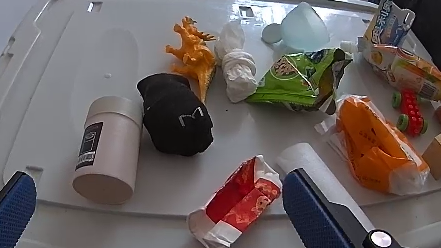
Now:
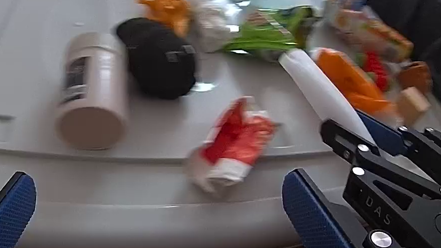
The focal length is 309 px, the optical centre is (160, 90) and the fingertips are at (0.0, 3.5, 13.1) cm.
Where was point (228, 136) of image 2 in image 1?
[236, 195]
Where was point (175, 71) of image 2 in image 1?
[185, 135]
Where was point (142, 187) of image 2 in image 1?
[148, 239]
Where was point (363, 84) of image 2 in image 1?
[385, 138]
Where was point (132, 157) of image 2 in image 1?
[142, 212]
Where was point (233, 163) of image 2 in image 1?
[228, 228]
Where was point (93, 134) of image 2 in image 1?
[104, 195]
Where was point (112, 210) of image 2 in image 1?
out of view
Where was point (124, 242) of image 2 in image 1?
out of view
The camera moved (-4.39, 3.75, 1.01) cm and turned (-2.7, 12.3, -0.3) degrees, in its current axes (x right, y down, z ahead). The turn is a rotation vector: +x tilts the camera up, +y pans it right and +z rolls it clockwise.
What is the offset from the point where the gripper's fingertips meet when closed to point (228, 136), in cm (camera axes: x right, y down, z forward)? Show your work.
In image 1: (236, 195)
Lens distortion: small
Corrected for the turn = (236, 195) rotated by (2.7, -12.3, 0.3) degrees = (167, 176)
Disparity in x = 167 - 228 = -61 px
Pixels from centre = 167 - 160 = 7 px
Depth = (focal length · move right - pixels from centre · move ahead) / disparity = (309 · (-4.39) - 7 · 1.01) / (-61) = (-1356.51 - 7.07) / (-61) = -1363.58 / (-61) = 22.4 cm
Right of the camera ≈ 5.1 cm
Down from the camera ≈ 3.4 cm
From the fingertips = (right, down, depth) - fingertips = (5.1, 3.4, 22.4) - (0.0, 3.5, 13.1) = (5.1, -0.1, 9.3) cm
Between the fingers? no
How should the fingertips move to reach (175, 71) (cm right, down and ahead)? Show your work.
In image 1: (185, 135)
Lens distortion: small
Corrected for the turn = (185, 135) rotated by (2.7, -12.3, 0.3) degrees = (118, 120)
Disparity in x = 118 - 175 = -57 px
Pixels from centre = 118 - 160 = -42 px
Depth = (focal length · move right - pixels from centre · move ahead) / disparity = (309 · (-4.39) - (-42) · 1.01) / (-57) = (-1356.51 - (-42.42)) / (-57) = -1314.09 / (-57) = 23.1 cm
Right of the camera = (x - centre x) · depth / focal length = (175 - 160) · 23.1 / 309 = 1.1 cm
Down from the camera = (y - centre y) · depth / focal length = (71 - 90) · 23.1 / 309 = -1.4 cm
From the fingertips = (right, down, depth) - fingertips = (1.1, -1.4, 23.1) - (0.0, 3.5, 13.1) = (1.1, -4.9, 10.0) cm
Between the fingers? no
